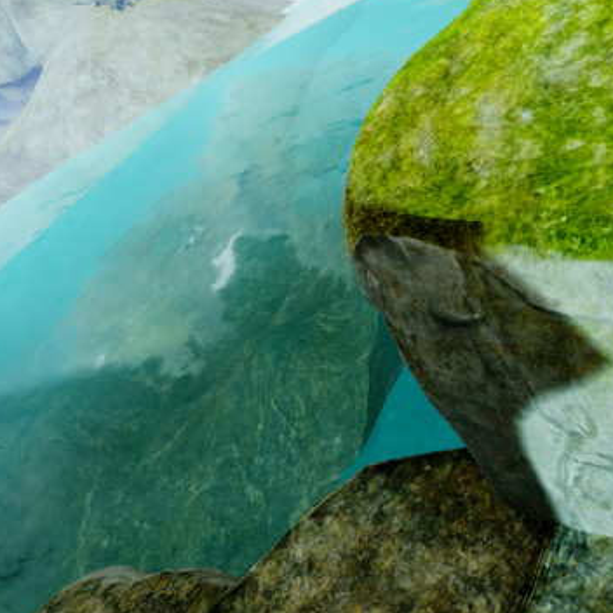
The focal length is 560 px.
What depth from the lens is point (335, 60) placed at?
26.5 metres

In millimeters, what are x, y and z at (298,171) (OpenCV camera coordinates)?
(-267, -6345, 25903)

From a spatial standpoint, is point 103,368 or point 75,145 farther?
point 75,145

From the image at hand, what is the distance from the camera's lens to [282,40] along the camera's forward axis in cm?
4037

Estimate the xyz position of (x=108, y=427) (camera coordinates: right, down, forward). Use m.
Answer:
(-7.45, 4.58, 22.35)

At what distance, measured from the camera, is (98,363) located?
2472 cm

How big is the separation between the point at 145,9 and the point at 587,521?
47312 millimetres

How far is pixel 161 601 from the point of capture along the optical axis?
3.73 metres

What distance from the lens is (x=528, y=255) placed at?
1.49 metres

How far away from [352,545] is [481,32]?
2.25 m

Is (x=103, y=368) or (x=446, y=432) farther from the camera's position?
(x=103, y=368)

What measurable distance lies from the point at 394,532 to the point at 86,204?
33287mm

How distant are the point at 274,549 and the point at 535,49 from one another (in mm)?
2542

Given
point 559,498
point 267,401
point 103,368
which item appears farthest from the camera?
point 103,368

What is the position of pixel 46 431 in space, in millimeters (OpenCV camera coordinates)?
(-9435, 4516, 21646)

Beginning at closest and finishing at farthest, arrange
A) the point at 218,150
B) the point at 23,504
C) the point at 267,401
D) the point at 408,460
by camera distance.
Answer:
1. the point at 408,460
2. the point at 267,401
3. the point at 23,504
4. the point at 218,150

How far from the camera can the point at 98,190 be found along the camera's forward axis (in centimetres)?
3634

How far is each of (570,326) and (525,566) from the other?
1.02 metres

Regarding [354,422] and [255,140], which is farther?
[255,140]

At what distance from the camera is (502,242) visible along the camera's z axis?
154cm

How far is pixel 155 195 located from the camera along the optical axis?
31.3 m

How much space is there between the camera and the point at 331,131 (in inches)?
985

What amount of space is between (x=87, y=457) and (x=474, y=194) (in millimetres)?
22256
